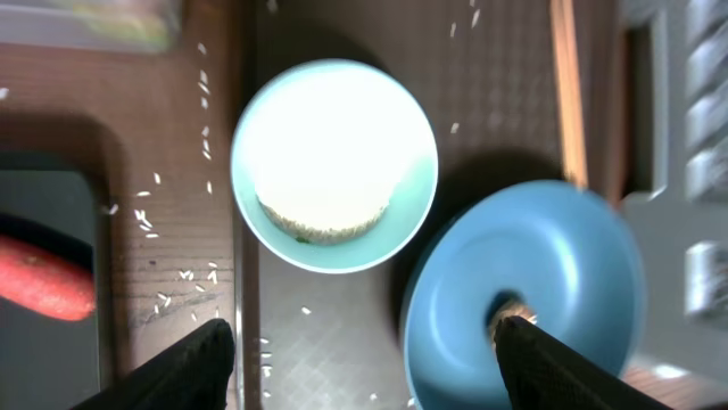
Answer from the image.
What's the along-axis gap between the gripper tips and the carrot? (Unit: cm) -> 8.2cm
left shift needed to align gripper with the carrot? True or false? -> True
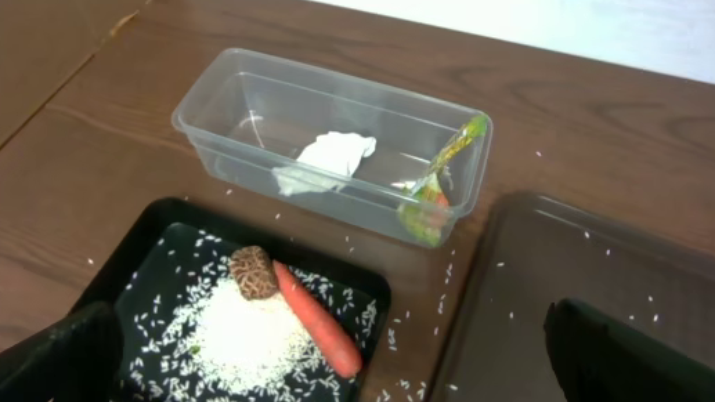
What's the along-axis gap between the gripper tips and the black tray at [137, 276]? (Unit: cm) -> 29.0cm
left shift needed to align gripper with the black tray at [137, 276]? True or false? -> True
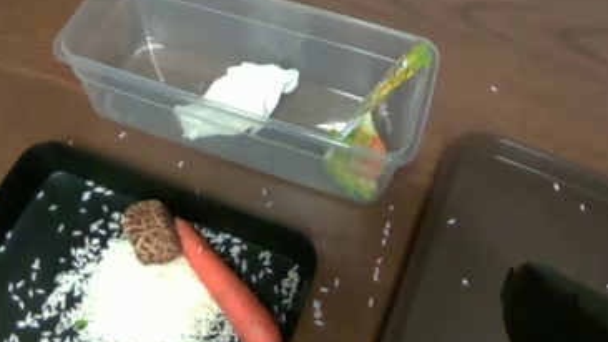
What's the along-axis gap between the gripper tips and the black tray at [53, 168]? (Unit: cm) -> 34.4cm
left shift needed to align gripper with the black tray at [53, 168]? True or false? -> True
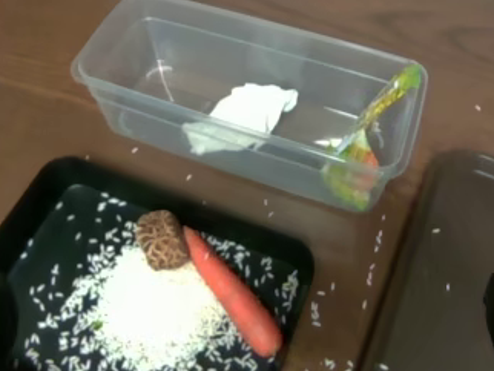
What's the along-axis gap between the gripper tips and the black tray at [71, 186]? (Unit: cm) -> 34.4cm
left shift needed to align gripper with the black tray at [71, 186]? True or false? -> True
